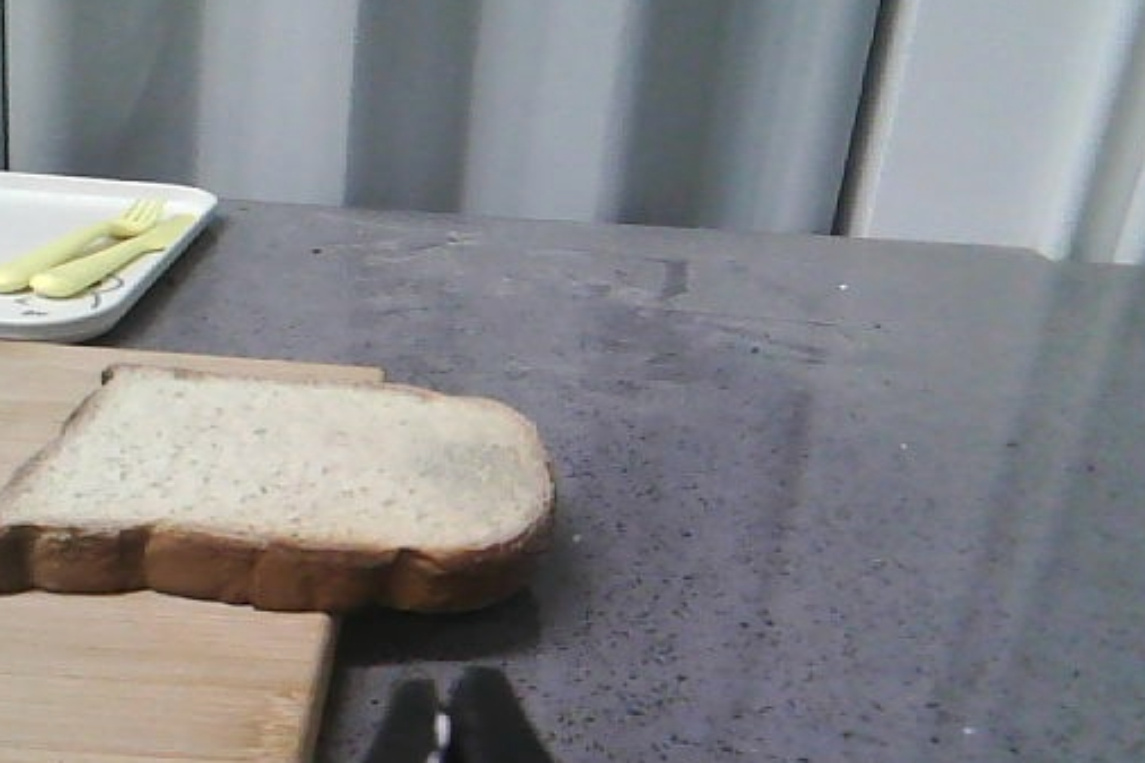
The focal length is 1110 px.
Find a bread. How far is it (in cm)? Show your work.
Pixel: (277, 485)
Edges: (13, 477), (553, 507)
Apparent size = √((553 − 13)² + (507 − 477)²) = 541 px
Real size ≈ 13.6 cm
Depth = focal length × real size / apparent size = 1110 × 13.6 / 541 = 27.9 cm
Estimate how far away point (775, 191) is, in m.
0.73
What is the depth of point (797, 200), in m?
0.73
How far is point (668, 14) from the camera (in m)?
0.69
